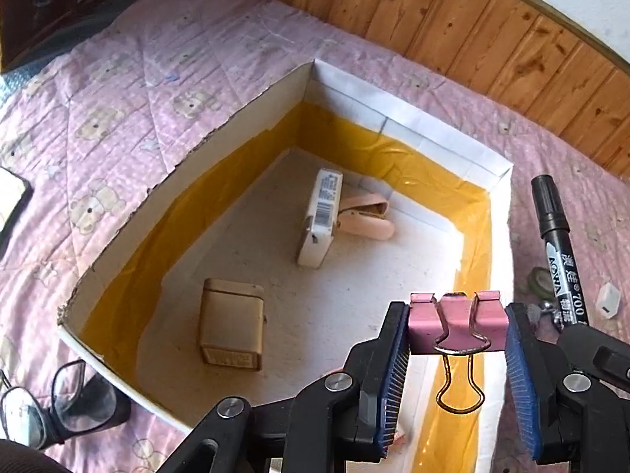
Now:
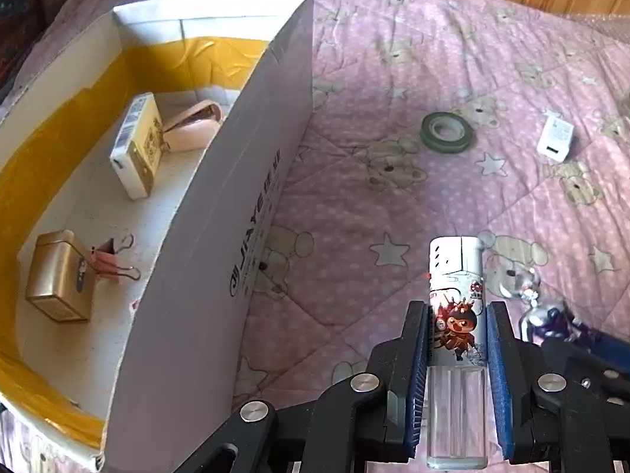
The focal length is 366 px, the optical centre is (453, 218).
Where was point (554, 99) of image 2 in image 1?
[607, 263]
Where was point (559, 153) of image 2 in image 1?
[609, 313]
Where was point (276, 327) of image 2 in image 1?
hidden
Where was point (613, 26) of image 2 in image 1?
out of view
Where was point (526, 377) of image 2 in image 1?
on the gripper
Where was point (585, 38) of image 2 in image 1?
out of view
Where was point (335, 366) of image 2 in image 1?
hidden
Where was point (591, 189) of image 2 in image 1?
hidden
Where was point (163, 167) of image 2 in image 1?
[330, 242]
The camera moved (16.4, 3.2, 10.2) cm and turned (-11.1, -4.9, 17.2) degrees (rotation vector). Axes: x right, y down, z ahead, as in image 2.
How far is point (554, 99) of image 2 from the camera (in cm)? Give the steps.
Match in image 1: (607, 263)
Lens distortion: too large to triangulate
Depth ≈ 42.1 cm
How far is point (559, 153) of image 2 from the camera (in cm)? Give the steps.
Match in image 1: (609, 313)
Lens distortion: too large to triangulate
Depth ≈ 34.6 cm
